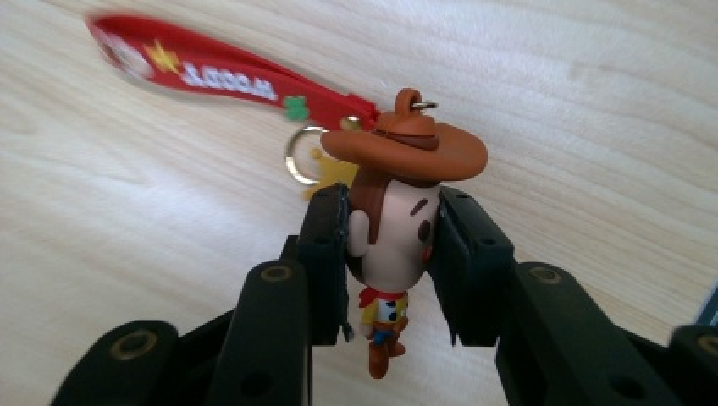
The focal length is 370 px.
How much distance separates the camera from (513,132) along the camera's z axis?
14.2 cm

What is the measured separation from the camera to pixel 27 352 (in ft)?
0.51

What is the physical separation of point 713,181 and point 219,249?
7.77 inches

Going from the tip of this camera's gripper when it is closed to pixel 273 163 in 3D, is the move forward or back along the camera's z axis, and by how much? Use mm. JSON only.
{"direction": "forward", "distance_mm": 33}

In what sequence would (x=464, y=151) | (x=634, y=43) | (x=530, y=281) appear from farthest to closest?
(x=634, y=43) → (x=464, y=151) → (x=530, y=281)

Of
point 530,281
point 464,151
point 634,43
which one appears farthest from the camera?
point 634,43

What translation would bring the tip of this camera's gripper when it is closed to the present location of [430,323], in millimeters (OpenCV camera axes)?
(21, 41, 39)

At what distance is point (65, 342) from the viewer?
0.508ft

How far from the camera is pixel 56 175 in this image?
147mm

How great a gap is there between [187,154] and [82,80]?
50mm

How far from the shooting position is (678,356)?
6.1 cm

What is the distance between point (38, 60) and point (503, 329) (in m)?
0.19

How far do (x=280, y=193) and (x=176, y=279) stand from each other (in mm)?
57

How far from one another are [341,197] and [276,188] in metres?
0.05

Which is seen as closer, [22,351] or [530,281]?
[530,281]

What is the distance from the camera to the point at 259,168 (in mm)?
145

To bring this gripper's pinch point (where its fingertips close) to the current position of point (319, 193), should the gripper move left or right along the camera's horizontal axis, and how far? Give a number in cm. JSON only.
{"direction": "left", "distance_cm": 2.0}

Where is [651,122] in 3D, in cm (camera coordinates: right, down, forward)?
(11.3, -3.1, 14.1)

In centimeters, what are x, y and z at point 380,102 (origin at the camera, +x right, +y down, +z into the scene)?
(0.9, -3.9, 14.2)

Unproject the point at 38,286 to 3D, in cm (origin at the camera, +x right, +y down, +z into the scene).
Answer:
(-13.3, 3.5, 15.2)

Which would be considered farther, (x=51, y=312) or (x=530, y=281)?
(x=51, y=312)

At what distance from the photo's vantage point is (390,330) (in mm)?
100

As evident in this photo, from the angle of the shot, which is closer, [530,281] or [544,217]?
[530,281]

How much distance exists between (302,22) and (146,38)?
5.8 centimetres

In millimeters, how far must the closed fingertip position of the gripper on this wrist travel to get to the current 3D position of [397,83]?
62

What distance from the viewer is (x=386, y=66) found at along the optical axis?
140 mm

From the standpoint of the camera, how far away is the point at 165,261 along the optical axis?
0.15 metres
